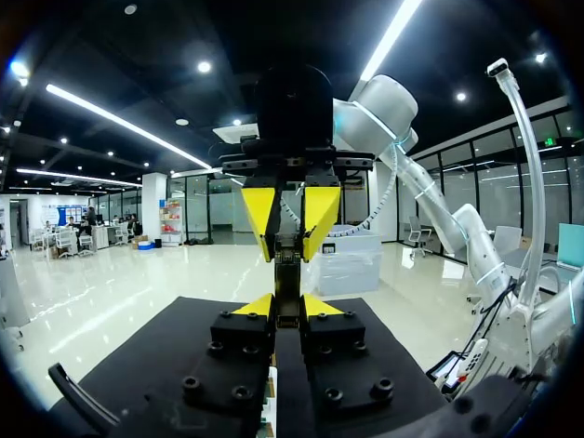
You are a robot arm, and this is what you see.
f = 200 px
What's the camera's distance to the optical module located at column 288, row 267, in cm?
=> roughly 11.4 cm
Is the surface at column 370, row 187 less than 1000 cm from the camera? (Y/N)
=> Y
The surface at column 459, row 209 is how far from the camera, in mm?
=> roughly 504 mm
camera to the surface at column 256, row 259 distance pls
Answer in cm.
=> roughly 418.9 cm
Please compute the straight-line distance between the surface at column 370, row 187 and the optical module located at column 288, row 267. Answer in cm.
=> roughly 572.9 cm
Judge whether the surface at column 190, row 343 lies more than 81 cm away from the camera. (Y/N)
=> N
